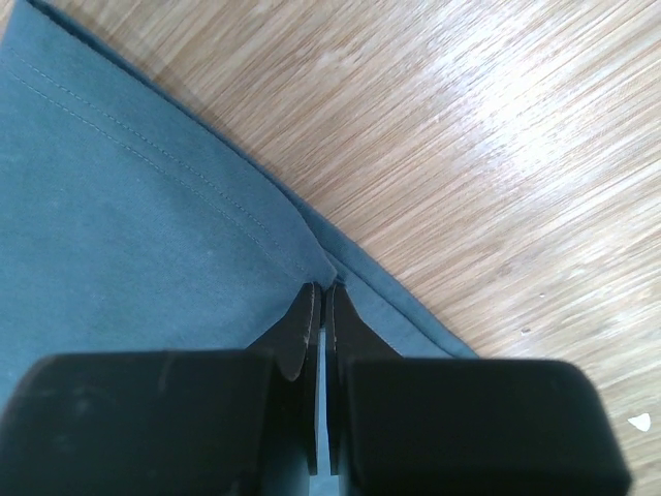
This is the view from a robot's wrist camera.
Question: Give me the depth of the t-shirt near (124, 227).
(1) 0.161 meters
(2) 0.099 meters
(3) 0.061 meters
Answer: (1) 0.161 meters

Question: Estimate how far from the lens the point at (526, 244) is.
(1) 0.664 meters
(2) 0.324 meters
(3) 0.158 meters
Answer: (3) 0.158 meters

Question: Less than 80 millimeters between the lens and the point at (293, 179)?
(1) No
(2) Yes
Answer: (1) No

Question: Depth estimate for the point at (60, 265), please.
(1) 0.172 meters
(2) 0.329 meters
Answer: (1) 0.172 meters

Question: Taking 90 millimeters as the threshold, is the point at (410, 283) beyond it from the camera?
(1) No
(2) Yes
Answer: (2) Yes

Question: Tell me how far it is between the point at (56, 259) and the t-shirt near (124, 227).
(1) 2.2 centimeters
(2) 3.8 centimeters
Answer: (2) 3.8 centimeters

